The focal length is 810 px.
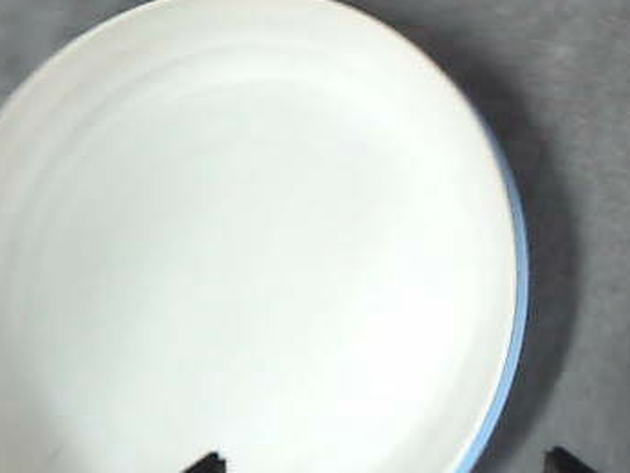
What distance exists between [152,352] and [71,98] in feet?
0.33

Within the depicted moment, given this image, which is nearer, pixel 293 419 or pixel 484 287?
pixel 484 287

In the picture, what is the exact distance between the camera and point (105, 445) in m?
0.29

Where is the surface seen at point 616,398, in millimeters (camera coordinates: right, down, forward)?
(87, 47, 228)

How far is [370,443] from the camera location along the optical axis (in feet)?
0.81

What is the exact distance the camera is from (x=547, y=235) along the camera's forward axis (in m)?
0.25

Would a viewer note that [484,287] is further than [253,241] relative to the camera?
No

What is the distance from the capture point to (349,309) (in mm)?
264

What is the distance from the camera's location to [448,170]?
0.25m

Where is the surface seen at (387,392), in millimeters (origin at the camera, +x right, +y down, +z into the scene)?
(22, 49, 251)

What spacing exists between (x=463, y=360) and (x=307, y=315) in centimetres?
5.7

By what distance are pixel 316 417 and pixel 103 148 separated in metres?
0.14

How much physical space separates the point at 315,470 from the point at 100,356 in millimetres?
95

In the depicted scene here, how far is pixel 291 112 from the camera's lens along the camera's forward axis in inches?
11.46

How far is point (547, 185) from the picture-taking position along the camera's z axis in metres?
0.26

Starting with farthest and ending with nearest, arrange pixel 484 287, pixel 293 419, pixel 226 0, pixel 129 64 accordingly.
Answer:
pixel 129 64, pixel 226 0, pixel 293 419, pixel 484 287

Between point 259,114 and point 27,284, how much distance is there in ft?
0.35

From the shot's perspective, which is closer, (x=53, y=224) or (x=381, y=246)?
(x=381, y=246)

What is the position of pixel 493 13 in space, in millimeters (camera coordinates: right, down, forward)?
(61, -77, 281)

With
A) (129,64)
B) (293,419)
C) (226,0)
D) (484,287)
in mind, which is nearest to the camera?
(484,287)

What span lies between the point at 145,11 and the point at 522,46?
0.13m

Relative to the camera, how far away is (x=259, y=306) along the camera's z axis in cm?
27.8

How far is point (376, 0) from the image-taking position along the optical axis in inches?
11.96
